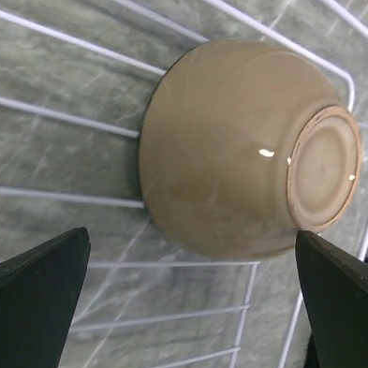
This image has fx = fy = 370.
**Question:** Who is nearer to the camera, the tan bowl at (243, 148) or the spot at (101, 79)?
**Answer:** tan bowl at (243, 148)

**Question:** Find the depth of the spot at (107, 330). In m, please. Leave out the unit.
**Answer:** 0.204

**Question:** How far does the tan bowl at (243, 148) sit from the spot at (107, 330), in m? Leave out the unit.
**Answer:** 0.132

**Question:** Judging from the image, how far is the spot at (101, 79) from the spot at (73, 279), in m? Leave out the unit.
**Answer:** 0.091

